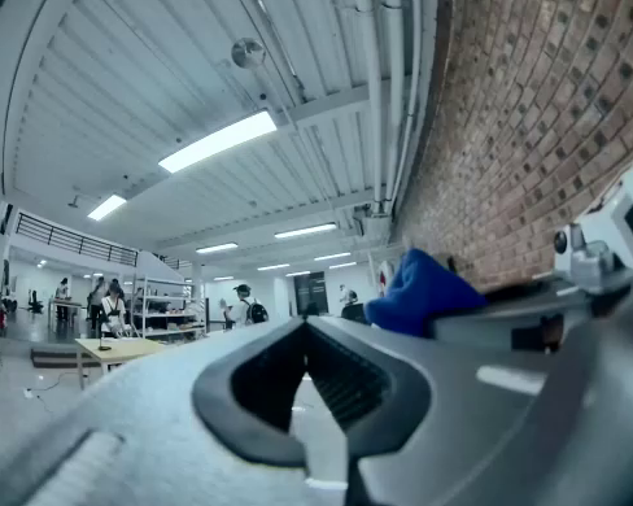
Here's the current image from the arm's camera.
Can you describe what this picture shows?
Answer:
A wide-angle view past a gripper's dark fingers shows a large indoor workspace with people, tables, shelves and bright ceiling lights.
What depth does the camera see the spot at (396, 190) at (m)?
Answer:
2.27 metres
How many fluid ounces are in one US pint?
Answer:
There are 16 US fluid ounces in one US pint.
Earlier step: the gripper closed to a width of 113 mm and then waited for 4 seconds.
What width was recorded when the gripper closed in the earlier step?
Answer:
113 mm
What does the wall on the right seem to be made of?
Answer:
It seems to be made of bricks.
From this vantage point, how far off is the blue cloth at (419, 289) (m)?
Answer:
0.12 metres
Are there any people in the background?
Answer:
Yes, there are several.
